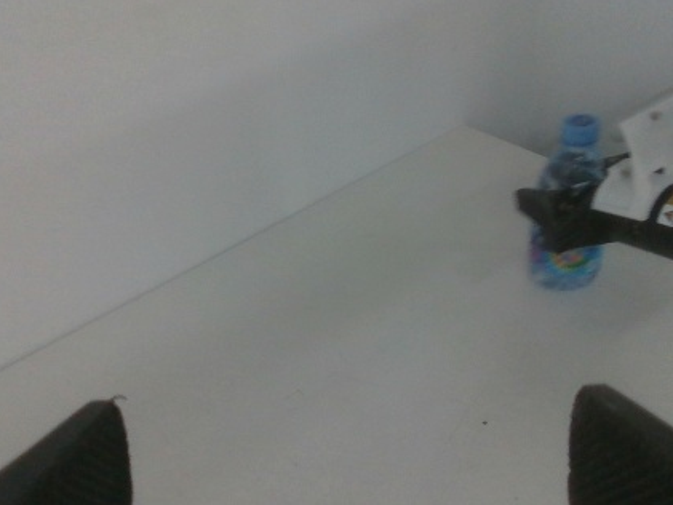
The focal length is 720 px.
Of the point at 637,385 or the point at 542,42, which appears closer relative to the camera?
the point at 637,385

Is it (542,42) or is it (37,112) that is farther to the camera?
(542,42)

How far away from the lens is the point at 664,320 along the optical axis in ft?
2.124

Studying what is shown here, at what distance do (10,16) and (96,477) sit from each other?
52.2 centimetres

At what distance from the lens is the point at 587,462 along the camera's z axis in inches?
4.37

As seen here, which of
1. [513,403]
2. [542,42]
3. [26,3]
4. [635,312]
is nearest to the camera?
[26,3]

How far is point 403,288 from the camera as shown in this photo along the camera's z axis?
721mm

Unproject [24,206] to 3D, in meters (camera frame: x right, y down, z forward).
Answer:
(-0.265, -0.039, 0.616)

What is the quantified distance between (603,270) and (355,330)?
246 millimetres

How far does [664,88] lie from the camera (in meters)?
0.884

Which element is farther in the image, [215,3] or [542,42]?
[542,42]

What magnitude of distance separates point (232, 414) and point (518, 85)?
65.5 cm

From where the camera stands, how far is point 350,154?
0.862m

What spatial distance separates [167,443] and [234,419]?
2.27 inches

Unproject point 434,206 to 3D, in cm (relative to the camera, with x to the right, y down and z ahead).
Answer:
(11.1, -5.2, 82.6)

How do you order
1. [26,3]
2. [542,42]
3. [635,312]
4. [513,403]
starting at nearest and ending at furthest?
[26,3]
[513,403]
[635,312]
[542,42]

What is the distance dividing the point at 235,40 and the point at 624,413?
0.633 metres

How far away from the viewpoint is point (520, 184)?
84.6cm

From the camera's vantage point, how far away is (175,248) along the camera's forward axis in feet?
2.462

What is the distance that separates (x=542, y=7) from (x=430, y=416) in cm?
62.3

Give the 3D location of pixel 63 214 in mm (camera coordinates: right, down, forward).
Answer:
(-244, -33, 645)

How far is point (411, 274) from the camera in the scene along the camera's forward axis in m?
0.737

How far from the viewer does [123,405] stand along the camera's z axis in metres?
0.631
